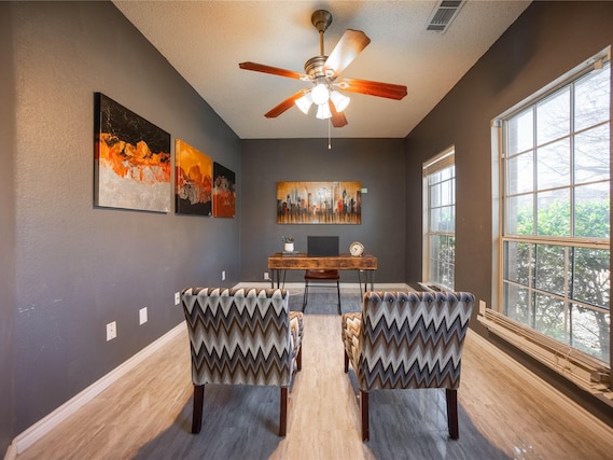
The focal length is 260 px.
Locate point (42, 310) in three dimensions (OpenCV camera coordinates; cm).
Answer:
(-138, 42, 145)

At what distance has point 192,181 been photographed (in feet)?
9.68

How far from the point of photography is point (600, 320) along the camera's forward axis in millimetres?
1377

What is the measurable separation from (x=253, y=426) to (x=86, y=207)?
1.65 meters

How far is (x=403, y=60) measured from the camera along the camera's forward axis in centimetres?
239

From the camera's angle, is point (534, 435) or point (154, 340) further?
point (154, 340)

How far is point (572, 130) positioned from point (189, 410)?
2904mm

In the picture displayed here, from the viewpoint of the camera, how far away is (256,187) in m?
4.80

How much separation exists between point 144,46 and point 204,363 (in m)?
2.48

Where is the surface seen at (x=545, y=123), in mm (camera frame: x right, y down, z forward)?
(1698, -756, 1760)

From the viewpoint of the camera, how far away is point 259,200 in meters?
4.80

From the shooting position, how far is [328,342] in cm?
249

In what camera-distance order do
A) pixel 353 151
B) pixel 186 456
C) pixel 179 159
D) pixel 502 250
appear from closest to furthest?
1. pixel 186 456
2. pixel 502 250
3. pixel 179 159
4. pixel 353 151

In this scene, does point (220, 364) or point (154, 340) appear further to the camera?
point (154, 340)

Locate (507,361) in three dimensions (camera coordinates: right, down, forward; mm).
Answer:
(1572, 1022, 1950)

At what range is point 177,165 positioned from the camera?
2.67 meters

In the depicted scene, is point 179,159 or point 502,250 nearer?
point 502,250

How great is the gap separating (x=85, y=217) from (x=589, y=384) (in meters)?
3.02

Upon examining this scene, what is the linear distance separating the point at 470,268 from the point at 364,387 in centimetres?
187

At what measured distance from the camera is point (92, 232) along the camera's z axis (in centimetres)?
174

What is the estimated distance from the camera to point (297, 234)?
4745 mm

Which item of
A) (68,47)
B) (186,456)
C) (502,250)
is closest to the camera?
(186,456)

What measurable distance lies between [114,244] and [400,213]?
161 inches
